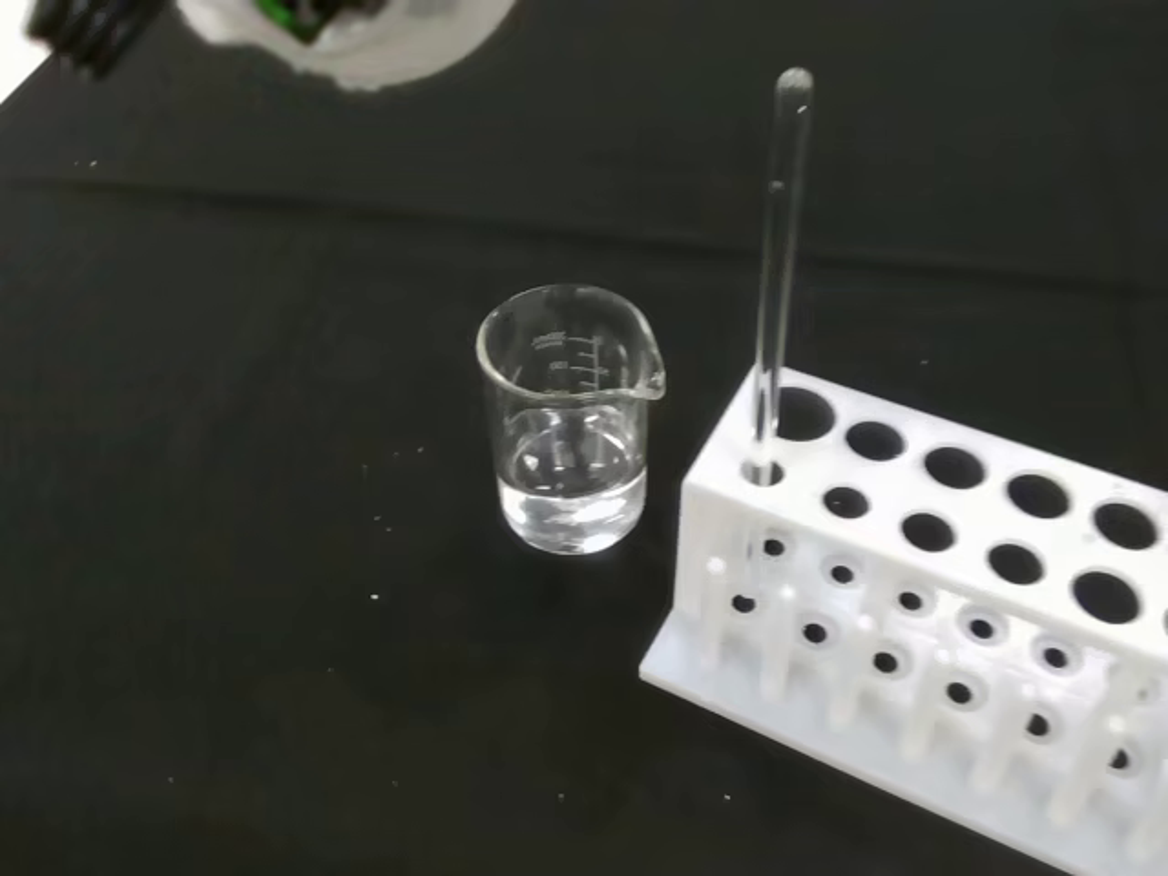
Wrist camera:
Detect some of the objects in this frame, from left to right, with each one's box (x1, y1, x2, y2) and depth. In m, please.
- clear glass beaker: [476, 285, 664, 555]; 0.481 m
- white test tube rack: [641, 369, 1168, 876]; 0.444 m
- glass stirring rod: [746, 68, 814, 485]; 0.258 m

